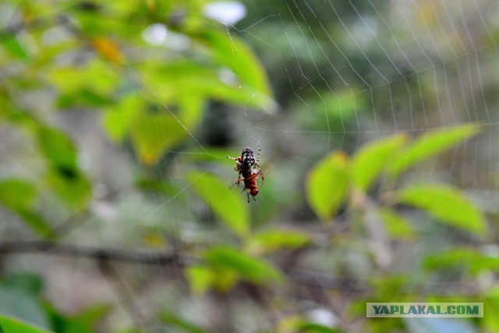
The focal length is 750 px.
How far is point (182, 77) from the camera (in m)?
0.32
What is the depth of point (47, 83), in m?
0.34
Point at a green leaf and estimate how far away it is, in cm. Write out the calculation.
Position in the image: (429, 147)
Edge pixels: (389, 168), (476, 125)
Size in pixels = √((476 - 389)² + (168 - 125)²) = 97 px
Real size ≈ 4.2 cm
Depth = focal length · real size / size in pixels = 750 · 4.2 / 97 = 32.5 cm
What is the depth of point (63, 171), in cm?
31.7
